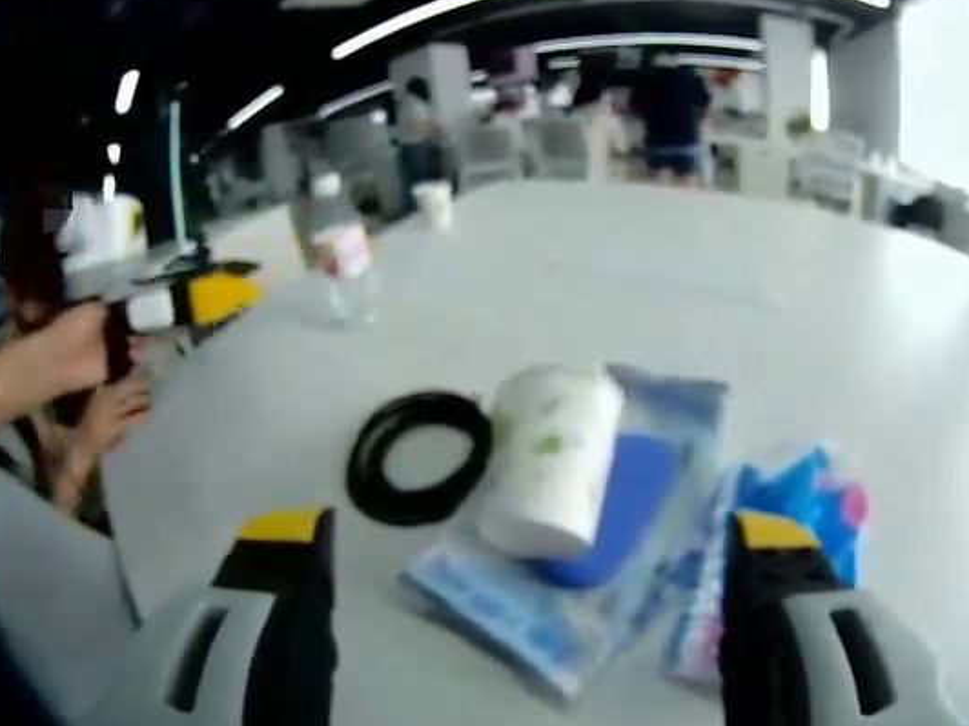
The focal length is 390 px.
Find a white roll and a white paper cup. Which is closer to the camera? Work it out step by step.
White roll: pixel (554, 413), depth ≈ 17.4 cm
White paper cup: pixel (434, 195), depth ≈ 69.7 cm
Comparison: 17.4 < 69.7
Answer: white roll
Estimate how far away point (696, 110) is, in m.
1.85
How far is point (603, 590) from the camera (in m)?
0.16
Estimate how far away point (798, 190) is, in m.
2.17
